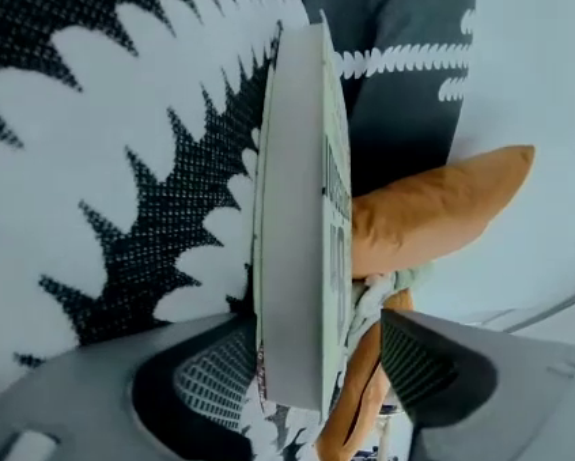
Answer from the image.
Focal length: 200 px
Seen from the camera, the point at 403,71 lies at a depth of 24.5 centimeters.
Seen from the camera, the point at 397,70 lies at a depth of 24.6 centimeters.
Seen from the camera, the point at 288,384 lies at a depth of 8.6 centimeters.
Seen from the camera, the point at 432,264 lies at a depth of 66.8 centimeters.
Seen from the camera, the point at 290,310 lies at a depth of 8.6 centimeters.
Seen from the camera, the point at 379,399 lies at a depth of 39.3 centimeters.
